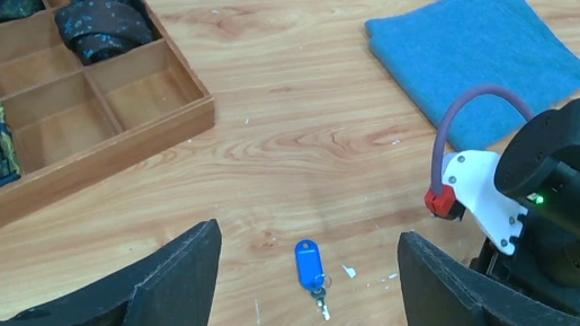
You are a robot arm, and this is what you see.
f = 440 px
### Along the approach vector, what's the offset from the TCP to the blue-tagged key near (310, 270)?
Roughly 11.7 cm.

